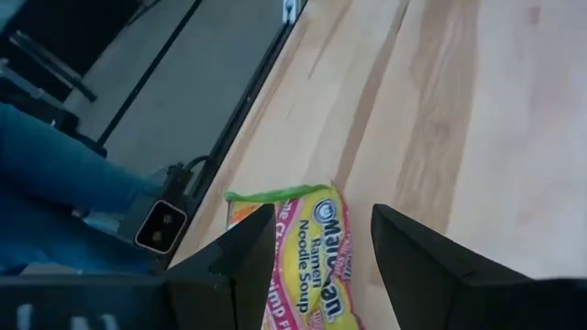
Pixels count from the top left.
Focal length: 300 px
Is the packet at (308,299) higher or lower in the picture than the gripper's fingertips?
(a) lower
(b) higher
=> (a) lower
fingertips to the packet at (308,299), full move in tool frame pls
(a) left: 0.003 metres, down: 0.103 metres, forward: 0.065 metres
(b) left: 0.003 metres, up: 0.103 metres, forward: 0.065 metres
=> (a) left: 0.003 metres, down: 0.103 metres, forward: 0.065 metres
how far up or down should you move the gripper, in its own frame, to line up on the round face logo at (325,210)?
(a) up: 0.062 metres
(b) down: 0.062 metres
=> (b) down: 0.062 metres
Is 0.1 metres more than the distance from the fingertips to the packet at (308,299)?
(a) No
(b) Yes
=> (a) No
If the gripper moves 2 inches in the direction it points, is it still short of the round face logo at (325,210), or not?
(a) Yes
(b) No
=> (a) Yes
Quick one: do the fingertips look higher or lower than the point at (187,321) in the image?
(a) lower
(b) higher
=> (b) higher
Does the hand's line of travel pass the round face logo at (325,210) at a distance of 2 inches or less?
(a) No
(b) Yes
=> (a) No
